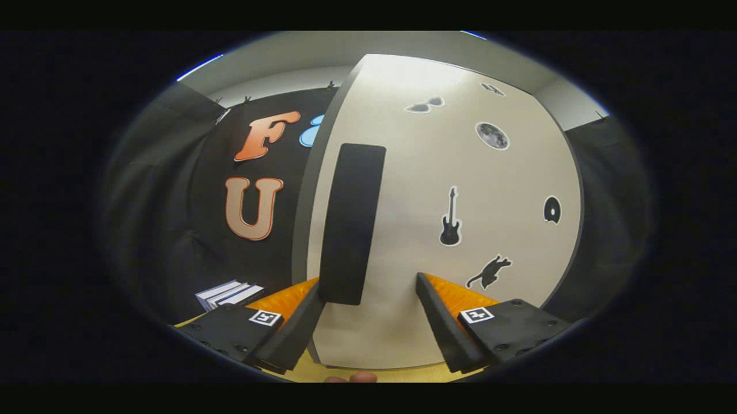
distance pixel (420,185) and pixel (481,303)
Answer in inches. Digits only.
Answer:
5.3
Please report the distance between the lens and pixel (420,185). Answer in inches. Digits only.
Answer:
7.1
which is deeper pixel (228,217) or pixel (481,303)
Answer:
pixel (228,217)
Could you check if pixel (337,111) is closer to the camera than 5 inches?
Answer:
no
Please tell me the depth of pixel (268,210) as seen from the camera. Answer in inches. Digits only.
Answer:
27.0
What's the distance to pixel (293,110) from the camera position (inches)? Digits only.
Answer:
30.3
